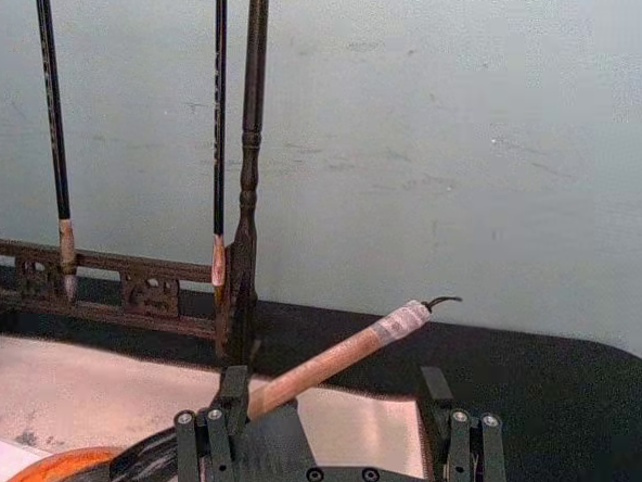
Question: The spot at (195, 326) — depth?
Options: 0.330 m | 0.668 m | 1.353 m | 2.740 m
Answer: 0.330 m

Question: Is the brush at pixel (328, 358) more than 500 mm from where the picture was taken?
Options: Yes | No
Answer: No

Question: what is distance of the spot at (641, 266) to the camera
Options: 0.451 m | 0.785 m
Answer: 0.451 m

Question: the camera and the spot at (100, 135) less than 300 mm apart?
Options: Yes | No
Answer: No

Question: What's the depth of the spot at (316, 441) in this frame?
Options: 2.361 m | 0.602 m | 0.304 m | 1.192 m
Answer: 0.304 m

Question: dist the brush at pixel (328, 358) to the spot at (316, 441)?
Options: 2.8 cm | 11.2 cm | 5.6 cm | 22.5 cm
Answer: 11.2 cm

